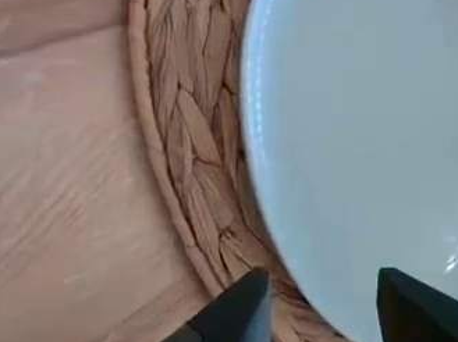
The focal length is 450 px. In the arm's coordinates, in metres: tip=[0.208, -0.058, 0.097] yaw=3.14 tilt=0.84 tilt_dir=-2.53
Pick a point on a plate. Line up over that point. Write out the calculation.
Plate: at (384, 111)
Going straight down, the gripper lands at: (148, 276)
Offset right in the image: about 0.137 m
Offset up in the image: about 0.094 m
Image right, in the arm's axes = (cos(yaw), sin(yaw)) = (cos(3.14), sin(3.14)) = (-1.000, 0.002)
Image up, in the arm's axes = (-sin(yaw), cos(yaw)) = (-0.002, -1.000)
Move = offset right * image right + offset up * image up = 0.137 * (-1.000, 0.002) + 0.094 * (-0.002, -1.000) = (-0.137, -0.094) m
Goal = tip + move = (0.208, -0.058) + (-0.137, -0.094) = (0.071, -0.152) m
Length of the move = sqrt((-0.137)^2 + (-0.094)^2) = 0.166 m
Lined up before moving (within 0.02 m)? 0.166 >= 0.02, so no
